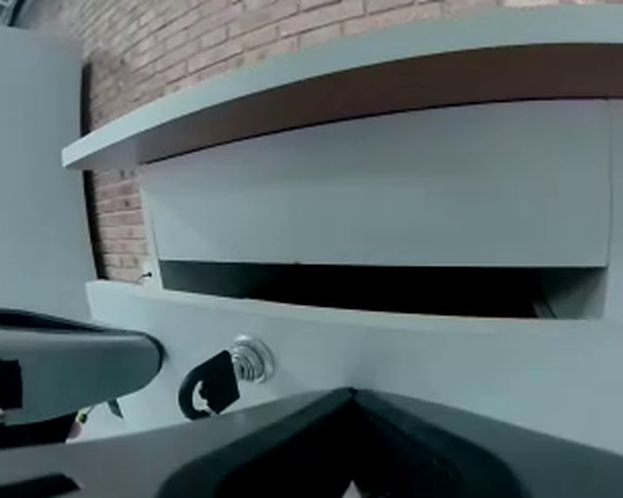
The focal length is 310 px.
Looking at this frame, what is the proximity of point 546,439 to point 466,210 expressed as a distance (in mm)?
101

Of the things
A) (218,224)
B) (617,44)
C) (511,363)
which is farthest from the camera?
(218,224)

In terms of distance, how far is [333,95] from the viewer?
0.368 ft

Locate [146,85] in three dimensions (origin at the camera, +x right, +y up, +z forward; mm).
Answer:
(-626, 594, 1021)

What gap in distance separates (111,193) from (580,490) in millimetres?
1537

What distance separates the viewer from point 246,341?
5.28 inches

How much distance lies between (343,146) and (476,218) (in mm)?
76

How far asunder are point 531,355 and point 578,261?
60 mm

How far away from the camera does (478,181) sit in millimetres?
126

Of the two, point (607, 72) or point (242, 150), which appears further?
point (242, 150)

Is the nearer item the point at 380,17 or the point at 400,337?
the point at 400,337

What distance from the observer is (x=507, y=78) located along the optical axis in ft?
0.284

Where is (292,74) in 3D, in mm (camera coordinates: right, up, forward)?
(-8, 58, 96)

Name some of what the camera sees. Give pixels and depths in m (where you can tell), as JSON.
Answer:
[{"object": "tabletop", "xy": [570, 52], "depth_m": 0.060}, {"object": "white drawer", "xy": [529, 353], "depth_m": 0.086}, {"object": "key", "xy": [216, 378]}]

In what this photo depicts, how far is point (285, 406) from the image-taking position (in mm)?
95

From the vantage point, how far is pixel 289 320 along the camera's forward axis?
0.407 feet

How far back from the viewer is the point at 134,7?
100.6cm

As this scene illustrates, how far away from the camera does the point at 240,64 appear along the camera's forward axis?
81.0 cm
